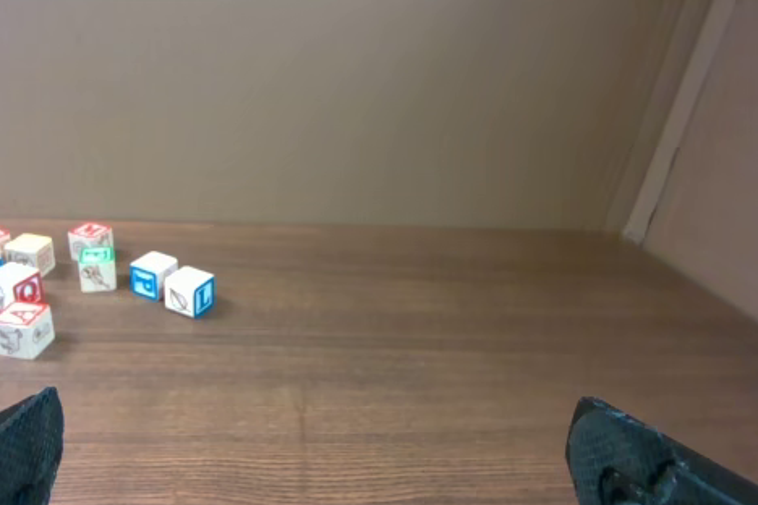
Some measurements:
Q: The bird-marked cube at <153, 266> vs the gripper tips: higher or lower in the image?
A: In the image, the bird-marked cube at <153, 266> appears higher than the gripper tips.
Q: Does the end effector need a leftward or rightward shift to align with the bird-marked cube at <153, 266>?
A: The bird-marked cube at <153, 266>? left.
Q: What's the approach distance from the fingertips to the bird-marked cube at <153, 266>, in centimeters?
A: I'd say 34.0 centimeters.
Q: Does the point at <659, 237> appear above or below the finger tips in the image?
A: The point at <659, 237> appears above the finger tips in the image.
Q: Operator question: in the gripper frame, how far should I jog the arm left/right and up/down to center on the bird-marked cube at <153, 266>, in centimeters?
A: The gripper should go 14.7 centimeters left and 15.3 centimeters down.
